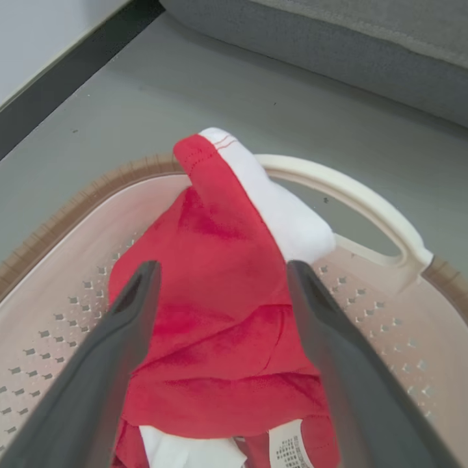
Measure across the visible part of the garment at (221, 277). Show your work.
Actual size ~ 16.3 cm
Edge pixels: (219, 130), (224, 437)
Apparent size = sqrt((224 - 219)**2 + (437 - 130)**2) = 307 px
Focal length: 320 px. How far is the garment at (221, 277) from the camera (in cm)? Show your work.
Depth = focal length * actual size / apparent size = 320 * 16.3 / 307 = 17.0 cm
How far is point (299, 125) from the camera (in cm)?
39.3
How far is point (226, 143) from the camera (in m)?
0.149
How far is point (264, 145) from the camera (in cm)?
38.1
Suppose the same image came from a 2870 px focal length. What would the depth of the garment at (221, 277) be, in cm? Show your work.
Depth = focal length * actual size / apparent size = 2870 * 16.3 / 307 = 152.4 cm
